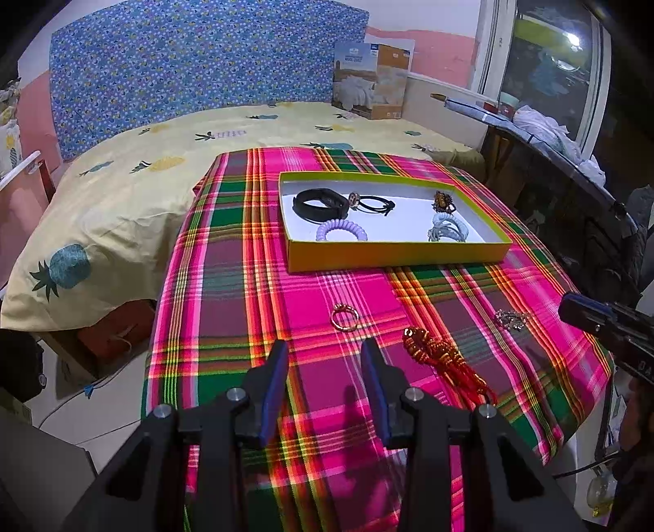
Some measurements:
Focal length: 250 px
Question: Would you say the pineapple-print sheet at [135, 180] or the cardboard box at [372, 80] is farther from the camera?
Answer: The cardboard box

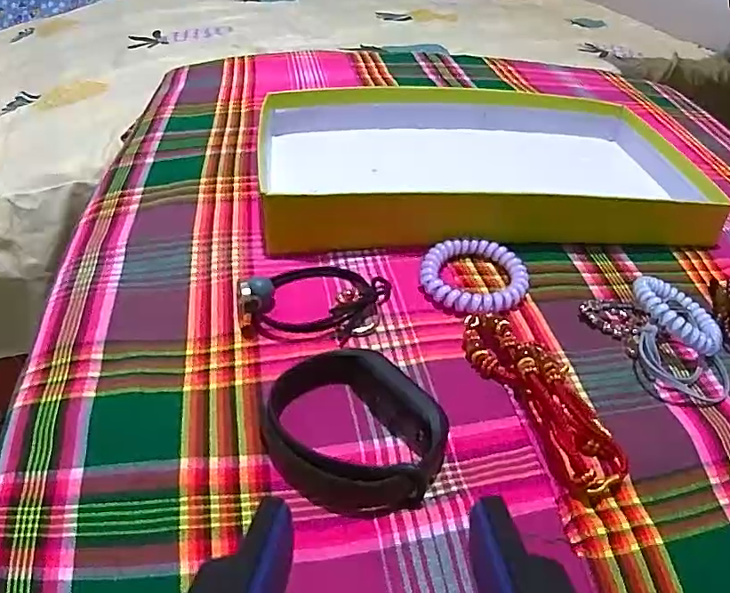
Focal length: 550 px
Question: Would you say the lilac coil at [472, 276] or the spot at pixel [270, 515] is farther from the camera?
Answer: The lilac coil at [472, 276]

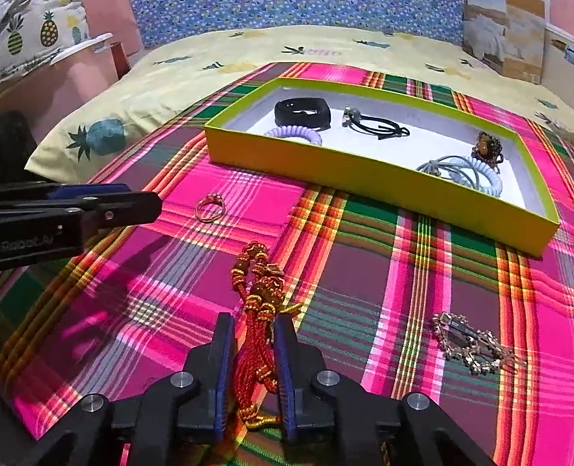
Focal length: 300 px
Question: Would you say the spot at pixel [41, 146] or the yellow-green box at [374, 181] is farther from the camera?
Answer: The spot at pixel [41, 146]

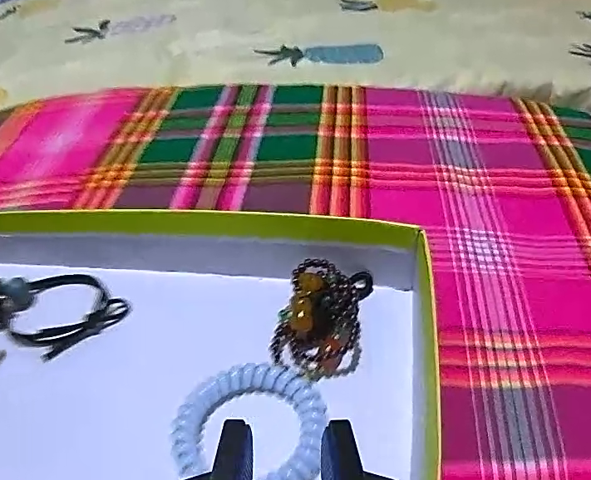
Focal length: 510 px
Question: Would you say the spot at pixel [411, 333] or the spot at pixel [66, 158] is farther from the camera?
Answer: The spot at pixel [66, 158]

